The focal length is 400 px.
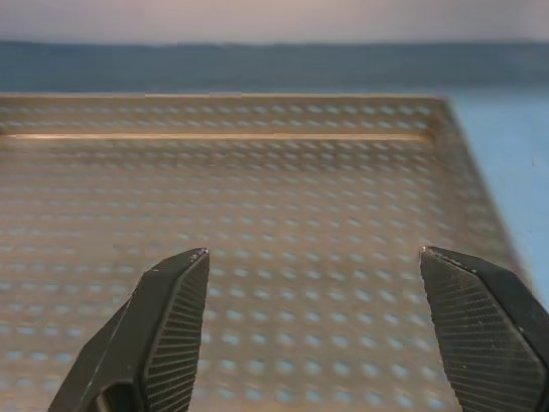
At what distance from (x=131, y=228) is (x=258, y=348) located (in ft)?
0.415

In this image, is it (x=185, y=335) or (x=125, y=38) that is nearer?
(x=185, y=335)

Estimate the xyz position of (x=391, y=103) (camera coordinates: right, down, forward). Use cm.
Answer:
(9.0, -7.9, 30.8)

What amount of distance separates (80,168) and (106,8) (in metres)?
0.211

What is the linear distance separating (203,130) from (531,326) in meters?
0.294

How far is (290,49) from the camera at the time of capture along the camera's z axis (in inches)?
17.36

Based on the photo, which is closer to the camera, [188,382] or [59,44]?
[188,382]

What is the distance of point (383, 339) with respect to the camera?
212 millimetres

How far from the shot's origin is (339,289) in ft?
0.769

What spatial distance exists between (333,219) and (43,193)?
215 millimetres

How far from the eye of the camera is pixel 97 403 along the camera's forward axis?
0.057 m

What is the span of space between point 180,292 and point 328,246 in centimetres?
19.0

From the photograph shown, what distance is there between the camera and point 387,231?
0.265 meters

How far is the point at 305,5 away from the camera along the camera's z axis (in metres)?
0.416

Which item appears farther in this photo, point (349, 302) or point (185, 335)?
point (349, 302)

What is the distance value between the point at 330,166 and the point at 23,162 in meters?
0.247

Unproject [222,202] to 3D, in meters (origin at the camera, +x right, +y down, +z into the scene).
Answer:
(-0.039, -0.002, 0.293)

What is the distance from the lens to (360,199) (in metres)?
0.288

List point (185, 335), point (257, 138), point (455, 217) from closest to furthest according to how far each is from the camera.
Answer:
point (185, 335), point (455, 217), point (257, 138)

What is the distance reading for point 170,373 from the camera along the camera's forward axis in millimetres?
70

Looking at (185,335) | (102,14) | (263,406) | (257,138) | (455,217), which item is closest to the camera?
(185,335)

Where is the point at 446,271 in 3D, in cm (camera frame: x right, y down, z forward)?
(3.9, 1.5, 8.9)

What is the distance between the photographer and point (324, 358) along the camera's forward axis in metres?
0.205
